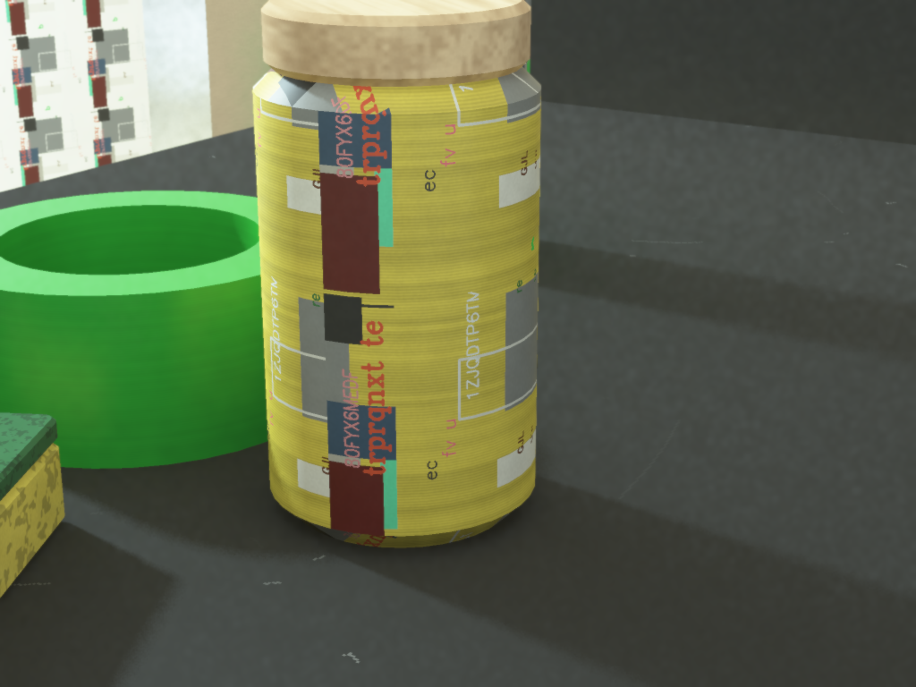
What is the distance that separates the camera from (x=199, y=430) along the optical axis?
426mm

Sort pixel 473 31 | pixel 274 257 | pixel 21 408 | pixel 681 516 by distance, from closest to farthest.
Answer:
pixel 473 31
pixel 274 257
pixel 681 516
pixel 21 408

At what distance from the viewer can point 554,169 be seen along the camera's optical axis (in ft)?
2.476

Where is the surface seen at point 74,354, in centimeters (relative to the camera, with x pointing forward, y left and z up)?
(41.3, 9.9, -0.3)

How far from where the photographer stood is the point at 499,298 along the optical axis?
1.189 feet

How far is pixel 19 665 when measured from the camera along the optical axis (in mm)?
329

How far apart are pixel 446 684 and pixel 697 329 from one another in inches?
9.34

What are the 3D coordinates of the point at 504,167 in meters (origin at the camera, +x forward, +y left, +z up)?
(0.353, -0.010, 0.039)

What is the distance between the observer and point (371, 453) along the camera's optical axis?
365 mm

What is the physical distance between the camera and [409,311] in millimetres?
353

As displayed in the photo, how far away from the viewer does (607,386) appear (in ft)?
1.577

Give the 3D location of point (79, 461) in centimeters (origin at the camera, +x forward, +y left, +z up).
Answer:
(42.3, 10.0, -3.1)

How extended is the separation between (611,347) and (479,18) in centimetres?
19.2

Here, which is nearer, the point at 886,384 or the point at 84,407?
the point at 84,407

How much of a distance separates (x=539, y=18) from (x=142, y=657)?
693 mm

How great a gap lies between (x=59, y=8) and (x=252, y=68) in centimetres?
129.5

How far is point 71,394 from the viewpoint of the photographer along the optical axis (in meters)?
0.417

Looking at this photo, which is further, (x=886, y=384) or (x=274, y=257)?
(x=886, y=384)

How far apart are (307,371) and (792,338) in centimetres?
21.3

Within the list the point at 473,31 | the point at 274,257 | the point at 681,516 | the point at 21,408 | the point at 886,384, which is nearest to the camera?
the point at 473,31

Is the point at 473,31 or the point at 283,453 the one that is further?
the point at 283,453

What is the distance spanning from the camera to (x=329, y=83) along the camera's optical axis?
34.5 cm

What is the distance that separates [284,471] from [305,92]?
92 mm
